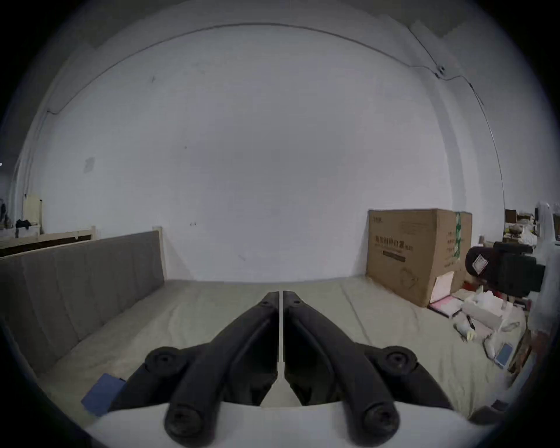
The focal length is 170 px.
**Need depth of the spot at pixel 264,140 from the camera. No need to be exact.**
approximately 103 centimetres

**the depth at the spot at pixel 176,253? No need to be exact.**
approximately 101 centimetres

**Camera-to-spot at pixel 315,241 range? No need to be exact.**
approximately 110 centimetres

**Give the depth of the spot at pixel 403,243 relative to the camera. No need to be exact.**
approximately 78 centimetres

